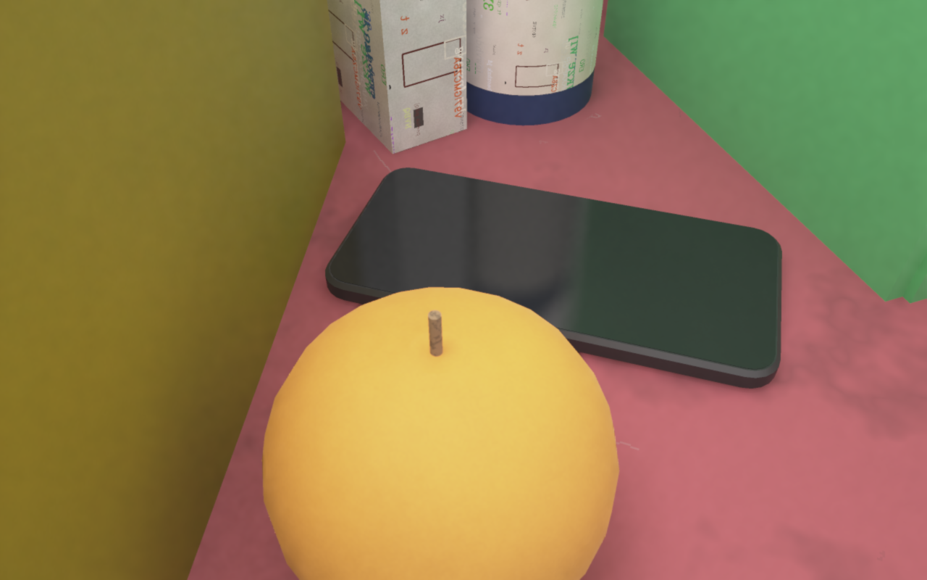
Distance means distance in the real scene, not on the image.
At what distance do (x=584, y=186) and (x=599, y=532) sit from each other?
0.179 metres

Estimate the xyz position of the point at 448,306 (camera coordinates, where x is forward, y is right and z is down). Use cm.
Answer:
(15.9, -0.3, 0.3)

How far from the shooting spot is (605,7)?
0.427 meters

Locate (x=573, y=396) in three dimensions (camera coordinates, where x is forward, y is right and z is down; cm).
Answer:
(15.0, 2.2, 2.1)

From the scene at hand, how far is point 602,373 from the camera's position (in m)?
0.237

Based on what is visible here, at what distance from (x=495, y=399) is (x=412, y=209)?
0.501ft

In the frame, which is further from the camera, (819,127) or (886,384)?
(819,127)

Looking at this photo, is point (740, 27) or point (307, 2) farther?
point (740, 27)

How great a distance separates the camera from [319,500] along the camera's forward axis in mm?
140

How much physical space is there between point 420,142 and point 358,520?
21.8 cm

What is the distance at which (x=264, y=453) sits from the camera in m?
0.160

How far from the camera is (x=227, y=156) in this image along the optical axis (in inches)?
7.87

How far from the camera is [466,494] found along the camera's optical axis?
0.134 meters

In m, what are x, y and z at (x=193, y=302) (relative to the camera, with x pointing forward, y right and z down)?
(0.184, -0.065, 0.003)

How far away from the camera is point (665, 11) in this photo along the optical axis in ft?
1.122

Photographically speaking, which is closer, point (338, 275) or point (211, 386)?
point (211, 386)

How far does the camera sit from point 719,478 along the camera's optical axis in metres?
0.209

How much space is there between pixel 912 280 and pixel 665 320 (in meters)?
0.088

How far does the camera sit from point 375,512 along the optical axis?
0.135 metres

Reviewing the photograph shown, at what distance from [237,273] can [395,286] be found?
58 millimetres

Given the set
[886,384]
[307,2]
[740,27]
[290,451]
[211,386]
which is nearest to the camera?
[290,451]

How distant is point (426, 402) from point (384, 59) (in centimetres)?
19.0

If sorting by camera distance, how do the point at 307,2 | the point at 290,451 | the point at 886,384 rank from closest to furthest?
1. the point at 290,451
2. the point at 886,384
3. the point at 307,2
